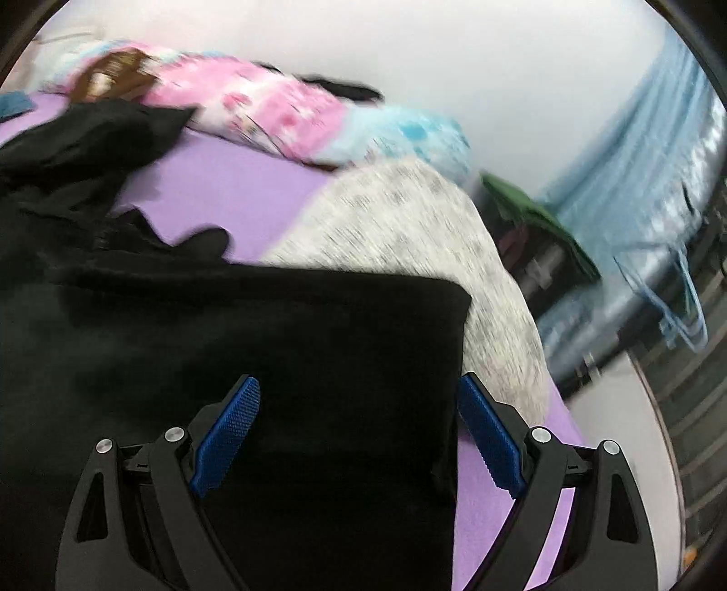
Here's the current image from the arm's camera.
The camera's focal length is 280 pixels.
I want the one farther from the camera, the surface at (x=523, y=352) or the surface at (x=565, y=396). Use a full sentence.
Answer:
Given the surface at (x=523, y=352) and the surface at (x=565, y=396), the farther one from the lens is the surface at (x=565, y=396).
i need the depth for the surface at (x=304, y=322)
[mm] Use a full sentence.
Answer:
In this image, the depth of the surface at (x=304, y=322) is roughly 132 mm.
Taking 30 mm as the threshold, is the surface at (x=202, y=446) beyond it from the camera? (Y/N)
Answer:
Y
